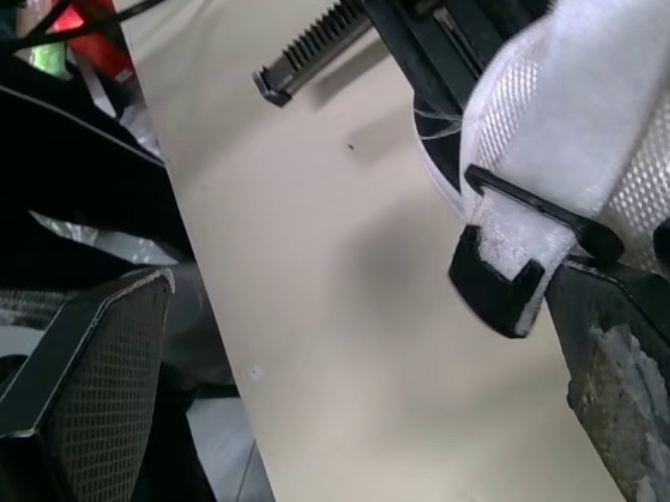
> For the surface at column 260, row 179 and the surface at column 157, row 356, which is farther from the camera?
A: the surface at column 260, row 179
B: the surface at column 157, row 356
A
> For the surface at column 375, row 422 and the surface at column 333, row 140, which is farther from the camera?
A: the surface at column 375, row 422
B: the surface at column 333, row 140
B
> For the surface at column 109, row 286 and the surface at column 405, row 9, which is farther from the camera?
A: the surface at column 109, row 286
B: the surface at column 405, row 9
B
> What distance is the surface at column 239, row 3 from the camera at?
A: 134 mm
B: 244 mm
C: 74 mm
B
> Can you measure the surface at column 333, row 140 to the surface at column 405, row 9?
A: 64 mm
B: 32 mm
A
> Distance from the surface at column 157, row 356 to the surface at column 239, row 3?
A: 131 mm
B: 87 mm
C: 57 mm
D: 198 mm
D
